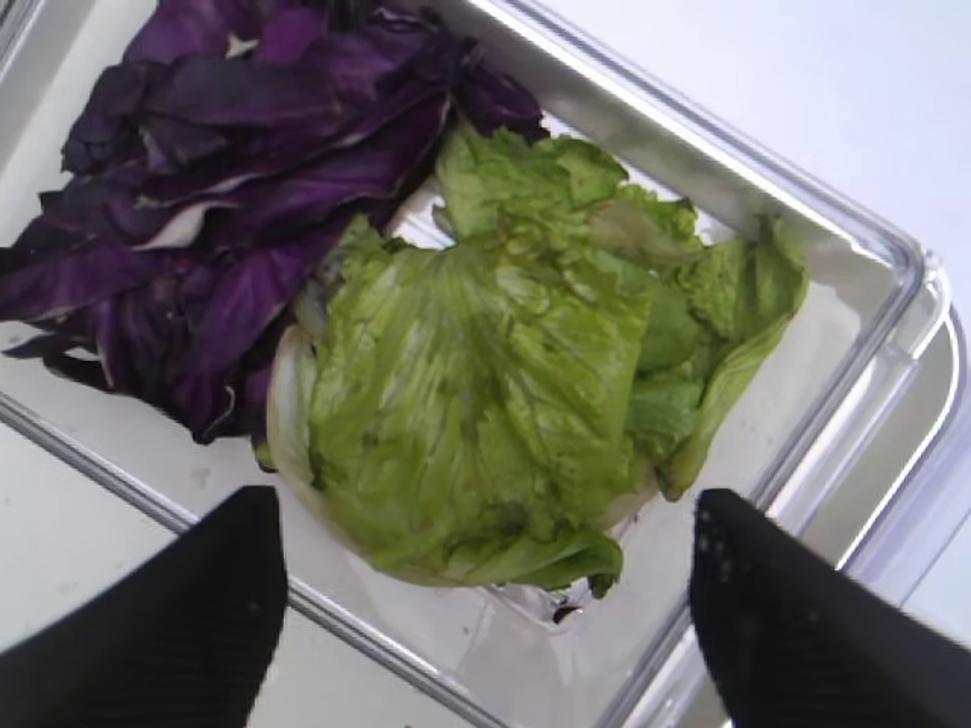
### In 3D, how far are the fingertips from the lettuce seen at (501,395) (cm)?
approximately 6.3 cm

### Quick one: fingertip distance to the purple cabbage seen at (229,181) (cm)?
approximately 11.0 cm

